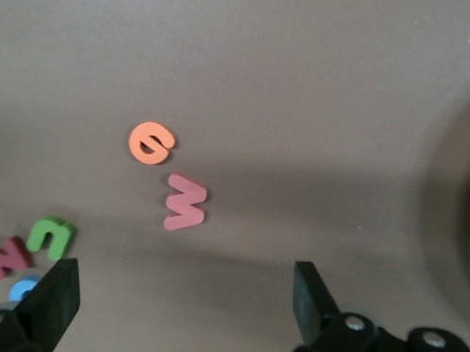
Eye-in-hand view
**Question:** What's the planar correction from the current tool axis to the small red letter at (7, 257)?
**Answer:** 12.2cm to the left, 2.7cm down.

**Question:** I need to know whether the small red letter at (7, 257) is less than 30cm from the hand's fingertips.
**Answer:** Yes.

